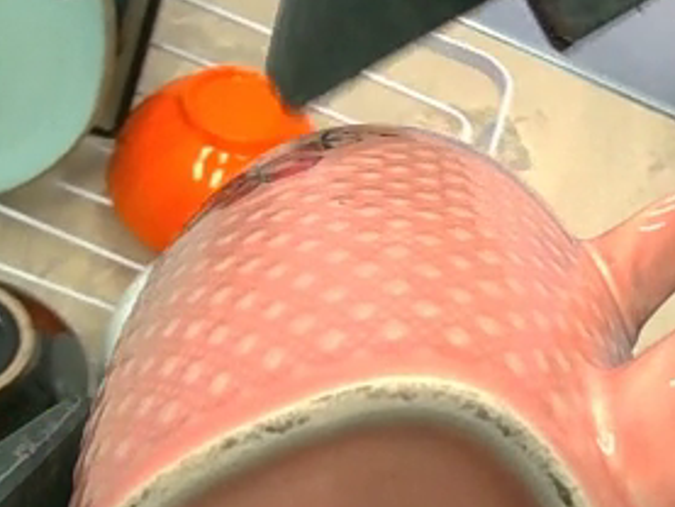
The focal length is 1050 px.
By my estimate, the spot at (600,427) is 10.1 cm from the camera.
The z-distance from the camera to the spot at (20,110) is 48.5 cm.
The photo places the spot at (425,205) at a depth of 12.2 cm.
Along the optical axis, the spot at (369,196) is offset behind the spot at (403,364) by 3.2 cm.
